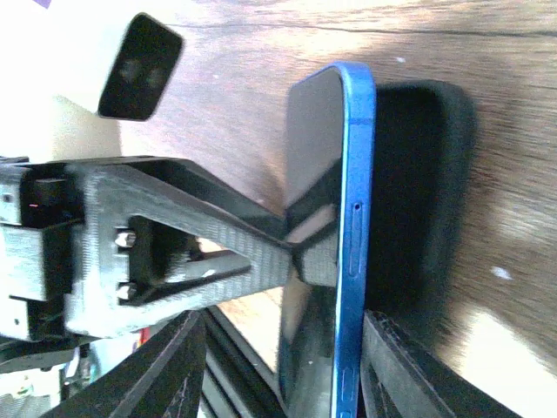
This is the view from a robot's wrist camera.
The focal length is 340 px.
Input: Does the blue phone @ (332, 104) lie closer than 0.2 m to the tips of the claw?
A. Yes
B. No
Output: A
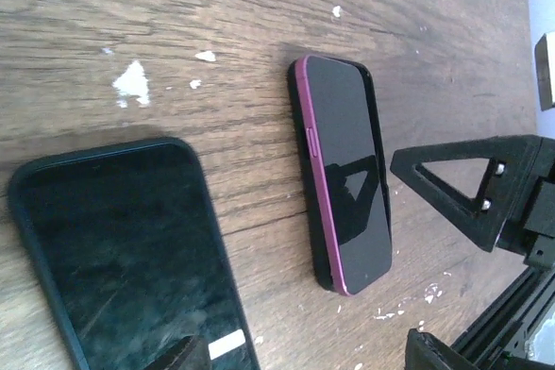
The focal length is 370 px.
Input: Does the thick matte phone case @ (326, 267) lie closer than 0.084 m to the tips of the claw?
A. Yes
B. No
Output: B
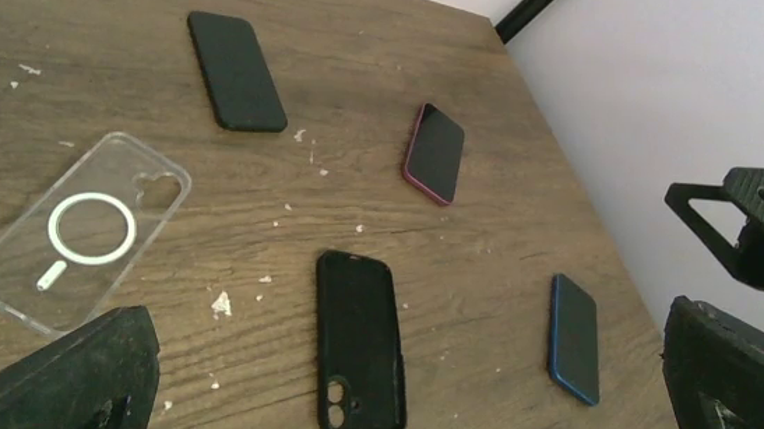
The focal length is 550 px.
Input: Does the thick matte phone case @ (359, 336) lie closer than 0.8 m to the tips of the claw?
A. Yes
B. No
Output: A
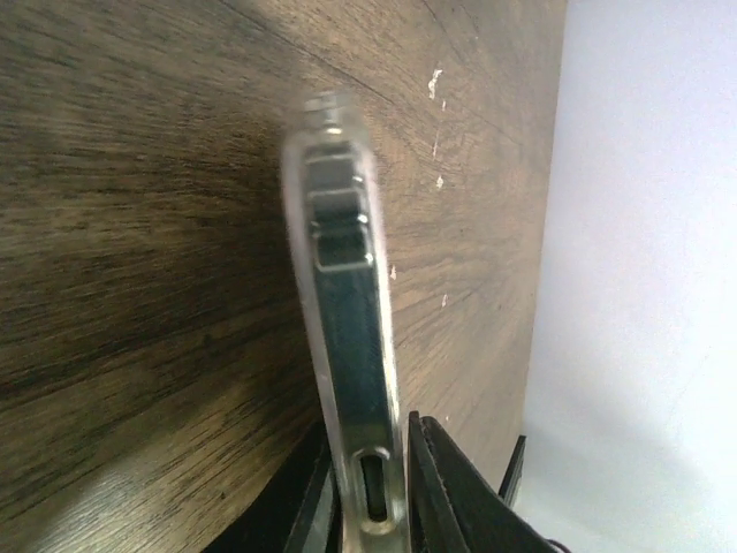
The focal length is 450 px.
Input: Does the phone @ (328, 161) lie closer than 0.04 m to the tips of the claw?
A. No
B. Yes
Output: A
